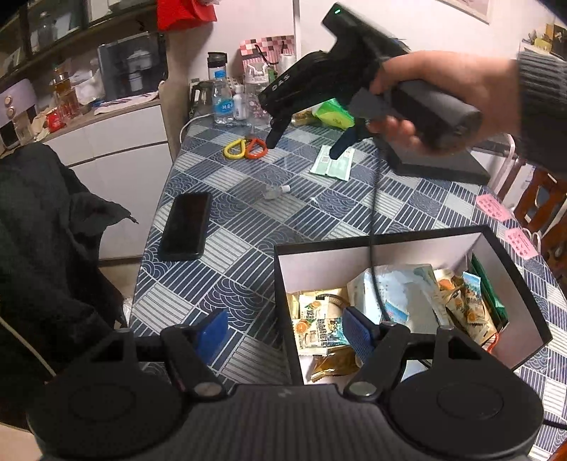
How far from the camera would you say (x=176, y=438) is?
41 mm

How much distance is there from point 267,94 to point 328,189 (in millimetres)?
323

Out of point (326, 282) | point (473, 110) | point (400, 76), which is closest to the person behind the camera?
point (473, 110)

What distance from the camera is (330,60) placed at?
192 mm

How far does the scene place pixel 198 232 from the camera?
425mm

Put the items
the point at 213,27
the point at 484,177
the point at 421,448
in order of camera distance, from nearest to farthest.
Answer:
the point at 421,448, the point at 484,177, the point at 213,27

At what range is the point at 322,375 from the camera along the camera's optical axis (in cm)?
27.1

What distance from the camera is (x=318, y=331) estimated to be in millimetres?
248

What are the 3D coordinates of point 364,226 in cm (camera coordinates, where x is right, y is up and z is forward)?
(14.4, 4.0, 46.1)

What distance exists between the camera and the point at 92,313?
336 millimetres

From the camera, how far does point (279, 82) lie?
0.21 meters

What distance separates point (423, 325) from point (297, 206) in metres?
0.33

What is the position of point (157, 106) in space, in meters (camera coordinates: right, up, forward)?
(-0.404, 0.451, 0.683)

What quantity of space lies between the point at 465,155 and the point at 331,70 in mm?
681

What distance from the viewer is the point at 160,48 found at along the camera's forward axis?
631mm

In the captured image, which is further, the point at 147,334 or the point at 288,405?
the point at 147,334

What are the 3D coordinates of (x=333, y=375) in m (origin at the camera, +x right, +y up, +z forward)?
(0.055, -0.145, 0.273)

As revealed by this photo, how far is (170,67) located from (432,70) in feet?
3.01

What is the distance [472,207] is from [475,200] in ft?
0.14

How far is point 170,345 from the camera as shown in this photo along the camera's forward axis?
8.1 centimetres

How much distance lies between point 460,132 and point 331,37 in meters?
1.12

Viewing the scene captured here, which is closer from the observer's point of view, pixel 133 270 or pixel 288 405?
pixel 288 405

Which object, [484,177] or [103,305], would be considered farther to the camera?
[484,177]
